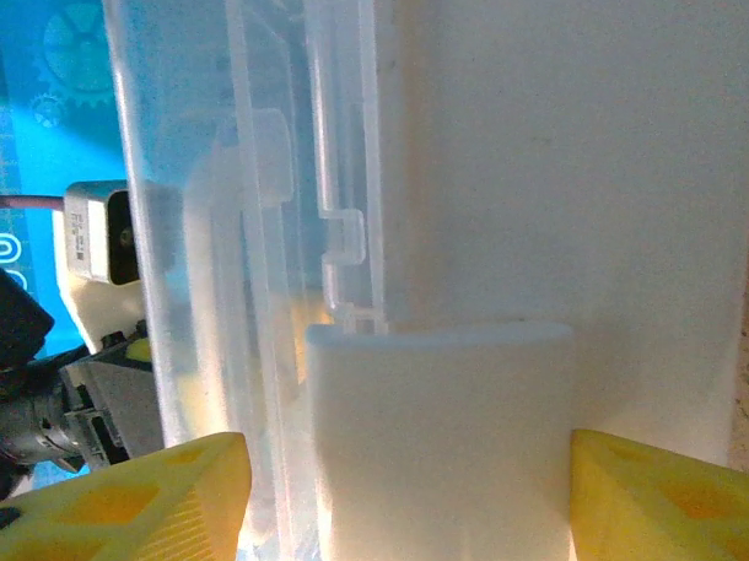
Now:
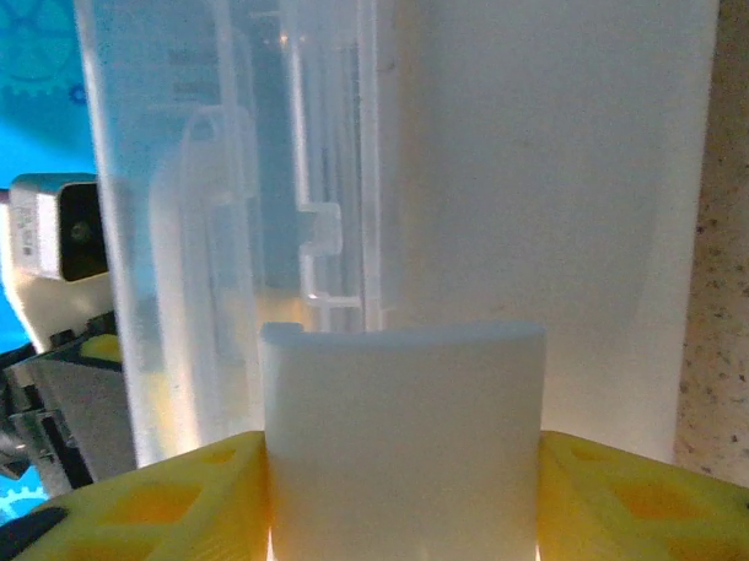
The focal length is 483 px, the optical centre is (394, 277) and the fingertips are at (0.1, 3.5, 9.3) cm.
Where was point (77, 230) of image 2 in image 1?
[125, 235]
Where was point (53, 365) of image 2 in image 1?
[99, 366]
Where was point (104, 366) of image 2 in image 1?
[147, 368]
